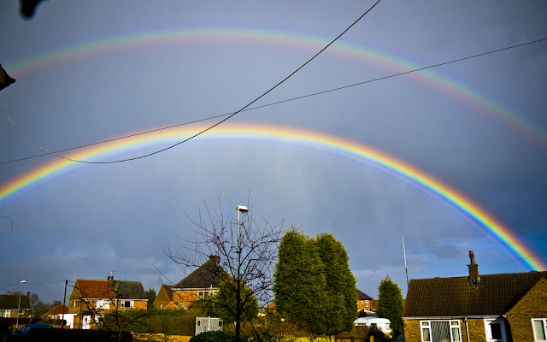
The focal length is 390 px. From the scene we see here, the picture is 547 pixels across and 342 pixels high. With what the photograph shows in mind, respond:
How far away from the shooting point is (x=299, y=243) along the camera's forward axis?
32469 mm

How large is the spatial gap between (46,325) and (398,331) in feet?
129

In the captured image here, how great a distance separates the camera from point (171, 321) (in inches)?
1516

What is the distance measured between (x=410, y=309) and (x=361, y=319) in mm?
26243

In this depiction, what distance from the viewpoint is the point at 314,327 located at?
31375 mm

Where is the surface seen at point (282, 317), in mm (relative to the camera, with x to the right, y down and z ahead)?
(696, 11368, 30594)

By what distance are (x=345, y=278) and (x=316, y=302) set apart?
822 centimetres

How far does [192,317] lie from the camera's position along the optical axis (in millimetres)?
38844

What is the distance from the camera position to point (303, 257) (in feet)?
104

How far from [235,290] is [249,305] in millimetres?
916

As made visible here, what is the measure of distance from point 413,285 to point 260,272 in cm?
2809

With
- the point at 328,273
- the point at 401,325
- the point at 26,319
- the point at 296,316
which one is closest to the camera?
the point at 296,316

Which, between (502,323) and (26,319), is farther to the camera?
(26,319)

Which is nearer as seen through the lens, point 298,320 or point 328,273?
point 298,320

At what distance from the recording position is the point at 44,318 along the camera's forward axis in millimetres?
66125

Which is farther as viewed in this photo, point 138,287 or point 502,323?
point 138,287

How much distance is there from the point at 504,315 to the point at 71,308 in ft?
207

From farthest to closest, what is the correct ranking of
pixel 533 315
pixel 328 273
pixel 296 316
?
pixel 328 273 → pixel 296 316 → pixel 533 315

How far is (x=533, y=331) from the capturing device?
85.1ft

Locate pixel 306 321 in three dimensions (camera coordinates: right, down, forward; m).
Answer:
(2.60, 11.91, 31.16)

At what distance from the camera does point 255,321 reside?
17.7 metres

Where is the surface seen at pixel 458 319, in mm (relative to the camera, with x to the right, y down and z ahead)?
(13815, 11071, 29453)

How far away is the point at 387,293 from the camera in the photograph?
51.6m
